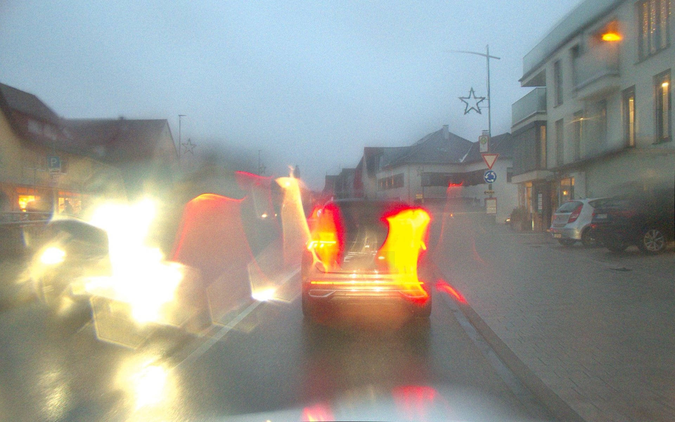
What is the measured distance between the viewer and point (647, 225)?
13839mm

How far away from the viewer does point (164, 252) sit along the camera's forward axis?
838 centimetres

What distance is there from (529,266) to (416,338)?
7323 mm

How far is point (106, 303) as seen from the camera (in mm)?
7866

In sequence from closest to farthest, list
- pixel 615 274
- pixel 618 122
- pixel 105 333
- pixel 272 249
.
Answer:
pixel 105 333 < pixel 615 274 < pixel 272 249 < pixel 618 122

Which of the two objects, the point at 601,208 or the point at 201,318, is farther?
the point at 601,208

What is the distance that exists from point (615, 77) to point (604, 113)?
2.59 m

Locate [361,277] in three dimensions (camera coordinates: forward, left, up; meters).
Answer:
(7.19, -0.23, -0.85)

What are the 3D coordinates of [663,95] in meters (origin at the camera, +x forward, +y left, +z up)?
(21.28, -12.00, 3.99)

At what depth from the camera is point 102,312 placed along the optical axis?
25.8 ft

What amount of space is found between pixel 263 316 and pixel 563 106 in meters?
26.5

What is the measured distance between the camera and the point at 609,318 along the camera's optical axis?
7.40 m

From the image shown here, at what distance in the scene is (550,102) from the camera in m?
32.2

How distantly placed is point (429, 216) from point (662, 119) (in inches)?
713

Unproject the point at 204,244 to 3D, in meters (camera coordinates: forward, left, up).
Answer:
(9.98, 2.43, -0.62)

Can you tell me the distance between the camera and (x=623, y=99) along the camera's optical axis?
23853 millimetres

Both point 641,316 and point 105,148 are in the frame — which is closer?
point 641,316

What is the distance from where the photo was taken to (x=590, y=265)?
12.6 metres

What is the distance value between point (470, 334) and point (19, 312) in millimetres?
6496

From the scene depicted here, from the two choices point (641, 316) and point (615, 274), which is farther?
point (615, 274)

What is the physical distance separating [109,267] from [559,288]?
7.22 metres

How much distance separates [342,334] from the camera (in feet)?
23.1

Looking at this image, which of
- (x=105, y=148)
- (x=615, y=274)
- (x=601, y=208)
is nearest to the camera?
(x=615, y=274)
